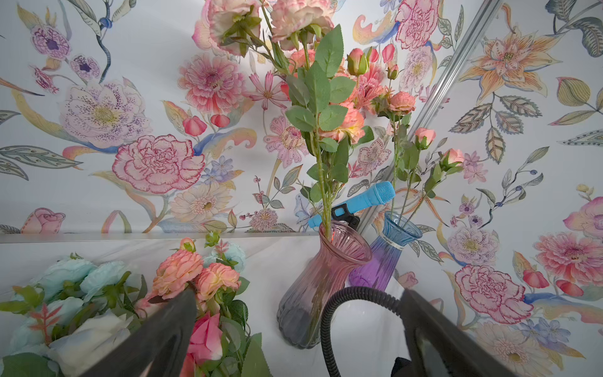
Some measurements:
Reading the camera's view from left to right, is the gripper reached before the blue microphone?
A: yes
B: no
-> A
Does a rightward nudge carry the pink bud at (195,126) toward the centre or away from the centre of the image?
A: toward the centre
B: away from the centre
-> A
Which direction, left or right as seen in the image, should the pink bud be nudged to get it farther from the blue microphone?
A: right
B: left
-> B
Considering only the ribbed pink vase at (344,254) and the blue microphone, is the ribbed pink vase in the foreground or the background?
A: the foreground
B: the background
-> A
If a torch held at the camera lights two identical objects, which ends up lit more strongly, the blue microphone or the ribbed pink vase?
A: the blue microphone
B: the ribbed pink vase
-> B
